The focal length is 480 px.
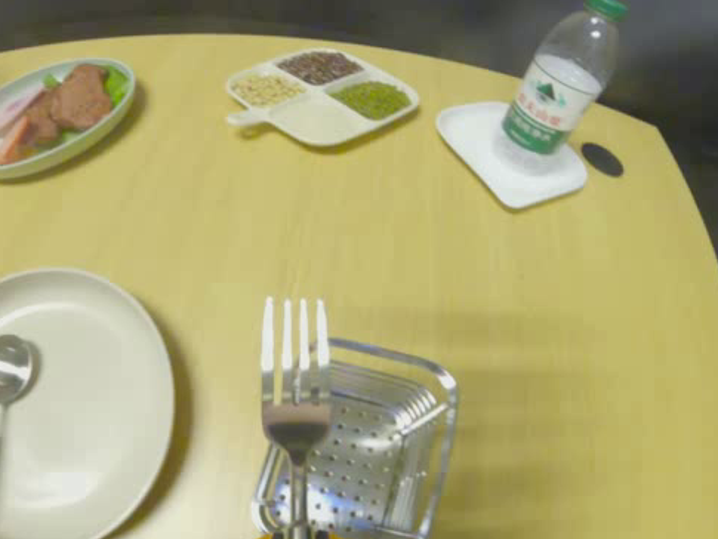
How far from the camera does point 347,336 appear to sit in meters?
0.34

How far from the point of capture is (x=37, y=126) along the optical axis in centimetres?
40.1

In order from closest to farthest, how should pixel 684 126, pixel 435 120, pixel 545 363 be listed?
pixel 545 363, pixel 435 120, pixel 684 126

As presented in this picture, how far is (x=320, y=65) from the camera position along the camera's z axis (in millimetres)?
517

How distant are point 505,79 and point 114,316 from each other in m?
0.56

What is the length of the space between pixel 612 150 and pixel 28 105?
65.7 centimetres

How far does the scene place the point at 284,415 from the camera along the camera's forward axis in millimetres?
161

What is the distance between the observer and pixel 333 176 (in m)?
0.43

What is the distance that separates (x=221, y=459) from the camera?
10.82 inches

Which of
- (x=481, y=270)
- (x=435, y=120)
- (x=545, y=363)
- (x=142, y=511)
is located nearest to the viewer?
(x=142, y=511)

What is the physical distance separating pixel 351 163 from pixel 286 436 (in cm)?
33.4

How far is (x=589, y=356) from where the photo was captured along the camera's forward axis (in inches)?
13.89

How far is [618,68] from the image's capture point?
54.5cm

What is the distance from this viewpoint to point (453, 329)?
352mm

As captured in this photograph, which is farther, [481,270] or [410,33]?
[410,33]

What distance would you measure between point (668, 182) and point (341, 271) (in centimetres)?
43.1

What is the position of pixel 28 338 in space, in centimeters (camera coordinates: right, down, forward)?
(-23.8, 4.6, 29.0)

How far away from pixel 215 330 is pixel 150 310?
0.178 feet

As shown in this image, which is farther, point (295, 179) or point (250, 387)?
point (295, 179)

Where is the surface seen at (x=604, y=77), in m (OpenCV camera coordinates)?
(0.206, -0.195, 0.342)

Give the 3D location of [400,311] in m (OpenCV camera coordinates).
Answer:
(0.031, 0.035, 0.355)

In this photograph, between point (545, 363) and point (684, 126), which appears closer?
point (545, 363)

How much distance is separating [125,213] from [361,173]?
0.21 m
